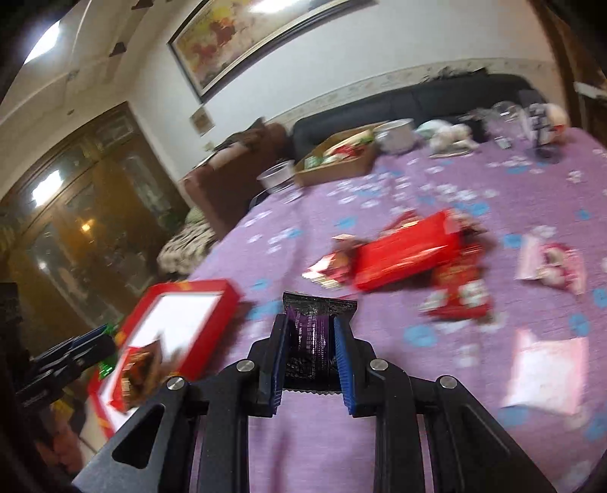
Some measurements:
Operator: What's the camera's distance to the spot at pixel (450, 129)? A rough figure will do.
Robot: Depth: 34 cm.
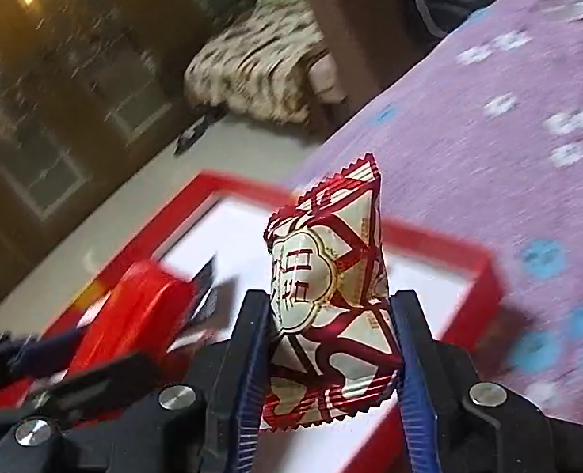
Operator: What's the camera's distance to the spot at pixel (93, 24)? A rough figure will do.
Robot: Depth: 260 cm.
